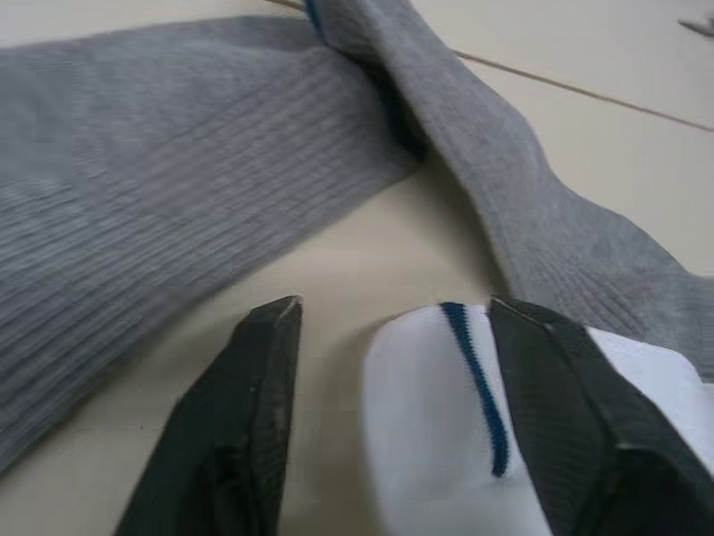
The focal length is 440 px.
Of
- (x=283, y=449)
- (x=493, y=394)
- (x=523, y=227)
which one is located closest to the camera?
(x=283, y=449)

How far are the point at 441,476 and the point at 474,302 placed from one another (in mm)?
53

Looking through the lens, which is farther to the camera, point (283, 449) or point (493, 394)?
point (493, 394)

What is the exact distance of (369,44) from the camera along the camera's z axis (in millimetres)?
112

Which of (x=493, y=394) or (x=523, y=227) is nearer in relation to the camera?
(x=493, y=394)

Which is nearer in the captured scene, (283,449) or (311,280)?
(283,449)

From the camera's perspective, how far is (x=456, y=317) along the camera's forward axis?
4.20 inches

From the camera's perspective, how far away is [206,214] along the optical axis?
0.318ft

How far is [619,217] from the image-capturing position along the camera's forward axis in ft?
0.57

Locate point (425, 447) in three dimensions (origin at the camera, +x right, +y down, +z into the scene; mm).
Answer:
(14, 37, 90)

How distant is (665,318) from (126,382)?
0.16 meters

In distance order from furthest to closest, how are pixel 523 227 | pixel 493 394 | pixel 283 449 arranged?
pixel 523 227, pixel 493 394, pixel 283 449

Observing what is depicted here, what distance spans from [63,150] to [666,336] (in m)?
0.17

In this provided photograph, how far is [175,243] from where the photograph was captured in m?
0.09

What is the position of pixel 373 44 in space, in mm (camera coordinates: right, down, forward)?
(4, -56, 111)

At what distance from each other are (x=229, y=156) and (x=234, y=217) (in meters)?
0.01

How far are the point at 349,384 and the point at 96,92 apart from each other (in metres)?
0.09

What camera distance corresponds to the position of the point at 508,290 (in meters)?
0.13

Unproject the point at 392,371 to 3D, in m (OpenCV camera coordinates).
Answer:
(0.008, 0.023, 0.097)

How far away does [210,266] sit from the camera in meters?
0.09

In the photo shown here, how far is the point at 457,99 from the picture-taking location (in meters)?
0.12

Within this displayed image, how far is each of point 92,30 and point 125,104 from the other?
31mm

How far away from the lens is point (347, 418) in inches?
3.67
